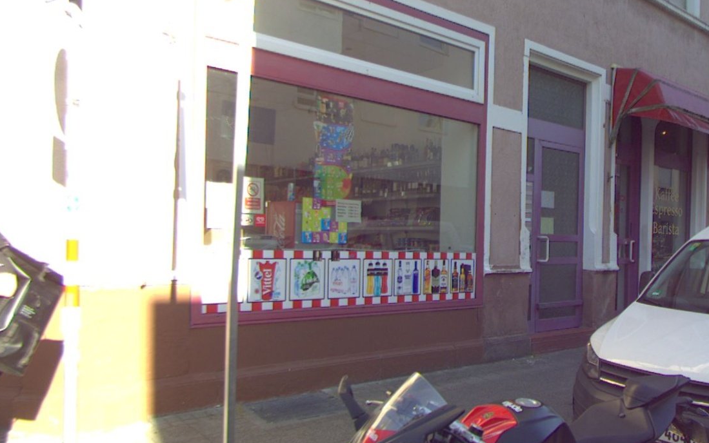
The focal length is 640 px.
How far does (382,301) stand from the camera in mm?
6355

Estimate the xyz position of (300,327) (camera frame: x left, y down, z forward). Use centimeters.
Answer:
(47, 92, 582)

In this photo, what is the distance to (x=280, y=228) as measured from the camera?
6.10 m

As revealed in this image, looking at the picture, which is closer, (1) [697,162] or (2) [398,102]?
(2) [398,102]

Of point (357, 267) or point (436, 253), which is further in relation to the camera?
point (436, 253)

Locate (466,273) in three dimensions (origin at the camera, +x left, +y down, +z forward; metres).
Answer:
(-1.26, 0.57, 7.10)

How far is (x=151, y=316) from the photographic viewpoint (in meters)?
5.09

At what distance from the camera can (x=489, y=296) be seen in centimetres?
727

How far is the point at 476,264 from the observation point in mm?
7185

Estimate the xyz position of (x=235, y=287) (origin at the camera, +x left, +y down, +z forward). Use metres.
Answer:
(0.98, 0.54, 5.55)

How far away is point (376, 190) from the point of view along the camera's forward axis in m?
9.09

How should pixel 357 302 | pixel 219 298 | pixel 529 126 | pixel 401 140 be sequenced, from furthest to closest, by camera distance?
1. pixel 401 140
2. pixel 529 126
3. pixel 357 302
4. pixel 219 298

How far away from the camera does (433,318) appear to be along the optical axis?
672 centimetres

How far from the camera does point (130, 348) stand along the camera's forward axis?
490 centimetres

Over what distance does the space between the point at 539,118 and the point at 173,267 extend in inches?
199

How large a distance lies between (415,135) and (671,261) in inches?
188

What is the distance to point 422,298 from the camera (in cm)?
670

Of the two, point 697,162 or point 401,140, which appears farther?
point 697,162

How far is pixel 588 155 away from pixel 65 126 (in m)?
6.55

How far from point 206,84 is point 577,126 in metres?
5.34

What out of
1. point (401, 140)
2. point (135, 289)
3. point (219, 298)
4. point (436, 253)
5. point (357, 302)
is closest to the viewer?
point (135, 289)

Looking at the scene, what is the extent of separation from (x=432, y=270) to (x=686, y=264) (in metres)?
2.73

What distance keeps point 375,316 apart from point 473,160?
2217 millimetres
